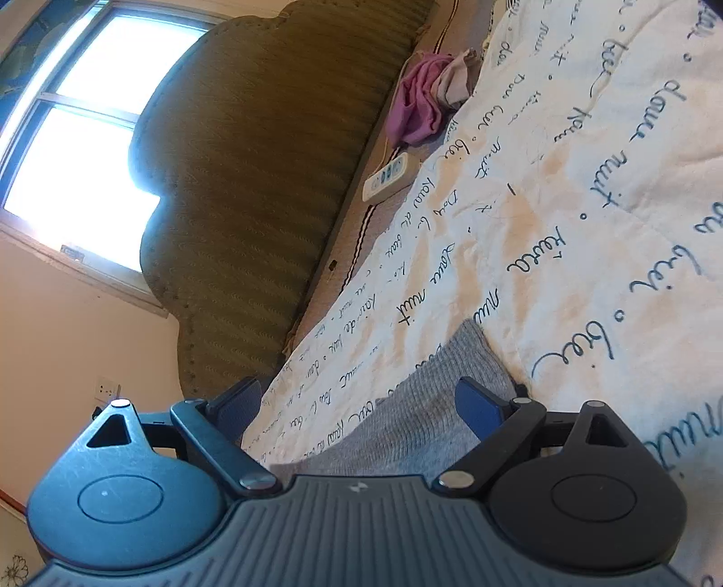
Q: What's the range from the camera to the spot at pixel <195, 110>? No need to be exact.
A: 863 mm.
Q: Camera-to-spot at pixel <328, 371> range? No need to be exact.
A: The depth is 429 mm.
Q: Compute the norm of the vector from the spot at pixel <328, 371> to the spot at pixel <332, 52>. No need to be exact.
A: approx 1151 mm
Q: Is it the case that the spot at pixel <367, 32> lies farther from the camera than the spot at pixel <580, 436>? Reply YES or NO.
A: YES
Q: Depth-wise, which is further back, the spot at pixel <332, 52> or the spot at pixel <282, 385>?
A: The spot at pixel <332, 52> is further.
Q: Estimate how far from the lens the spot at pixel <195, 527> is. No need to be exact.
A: Depth: 41 mm.
